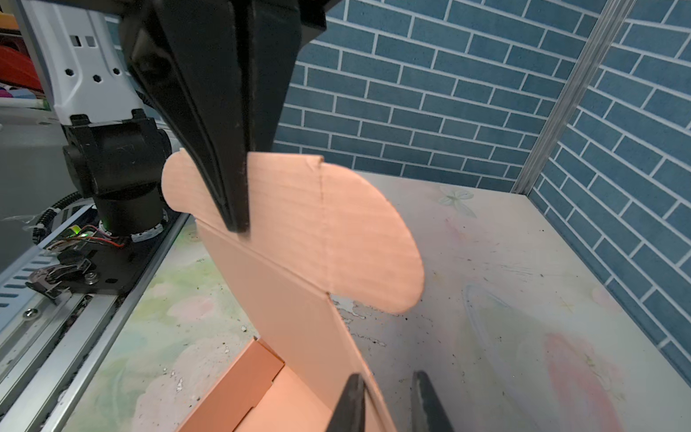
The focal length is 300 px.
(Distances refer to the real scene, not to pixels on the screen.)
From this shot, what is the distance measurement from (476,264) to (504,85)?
0.403m

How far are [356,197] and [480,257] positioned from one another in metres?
0.496

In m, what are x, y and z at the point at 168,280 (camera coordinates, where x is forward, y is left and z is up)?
(0.391, 0.208, -0.073)

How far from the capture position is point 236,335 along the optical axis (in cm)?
34.6

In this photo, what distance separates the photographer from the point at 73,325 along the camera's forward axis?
1.119 ft

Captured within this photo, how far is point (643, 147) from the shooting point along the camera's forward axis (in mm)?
480

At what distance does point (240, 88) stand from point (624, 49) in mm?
777

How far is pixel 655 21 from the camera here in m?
0.480

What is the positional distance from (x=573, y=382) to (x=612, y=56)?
24.05 inches

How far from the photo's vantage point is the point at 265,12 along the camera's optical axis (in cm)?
10.5

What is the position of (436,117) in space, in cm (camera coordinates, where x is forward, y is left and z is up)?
(67.7, -21.6, 21.3)

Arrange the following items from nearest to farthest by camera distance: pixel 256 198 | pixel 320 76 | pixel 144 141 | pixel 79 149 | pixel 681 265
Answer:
pixel 256 198 → pixel 79 149 → pixel 144 141 → pixel 681 265 → pixel 320 76

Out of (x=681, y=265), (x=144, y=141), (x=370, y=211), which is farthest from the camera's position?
(x=681, y=265)

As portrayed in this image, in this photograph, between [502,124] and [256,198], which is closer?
[256,198]

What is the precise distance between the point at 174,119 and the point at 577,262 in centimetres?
67.8

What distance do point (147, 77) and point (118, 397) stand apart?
28.5 cm

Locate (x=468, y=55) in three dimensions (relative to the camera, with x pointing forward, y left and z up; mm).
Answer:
(602, -261, 315)

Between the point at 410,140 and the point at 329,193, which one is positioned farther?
the point at 410,140

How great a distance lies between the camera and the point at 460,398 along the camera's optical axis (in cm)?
31.8

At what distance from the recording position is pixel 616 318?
0.442m

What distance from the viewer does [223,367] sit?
1.046ft

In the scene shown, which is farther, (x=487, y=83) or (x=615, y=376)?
(x=487, y=83)

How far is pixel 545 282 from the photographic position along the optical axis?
19.06 inches
